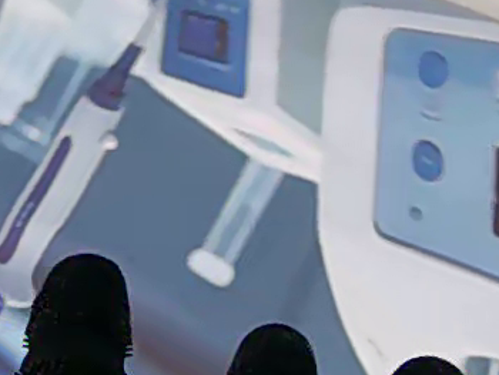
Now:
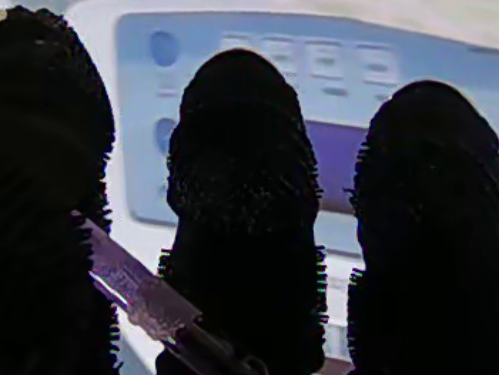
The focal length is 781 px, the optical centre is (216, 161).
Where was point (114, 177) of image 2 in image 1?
[363, 189]
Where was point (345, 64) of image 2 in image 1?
out of view
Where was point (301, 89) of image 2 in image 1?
out of view
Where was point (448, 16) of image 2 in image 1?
out of view
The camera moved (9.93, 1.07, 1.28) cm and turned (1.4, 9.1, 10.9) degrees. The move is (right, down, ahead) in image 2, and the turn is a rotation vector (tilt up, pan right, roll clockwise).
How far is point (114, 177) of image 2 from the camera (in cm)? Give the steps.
In image 1: (363, 189)
Lens distortion: small
Without the rotation = (363, 189) rotated by (-1.4, -9.1, -10.9) degrees = (242, 191)
Disparity in x = 242 - 114 = 128 px
Pixels from centre = 242 - 216 = 26 px
Depth = (focal length * move right - pixels from centre * move ahead) / disparity = (781 * 9.93 - 26 * 1.28) / 128 = (7755.33 - 33.28) / 128 = 7722.05 / 128 = 60.3 cm
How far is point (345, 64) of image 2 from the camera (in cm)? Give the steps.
In image 1: out of view, so can't triangulate
Depth: about 58.8 cm
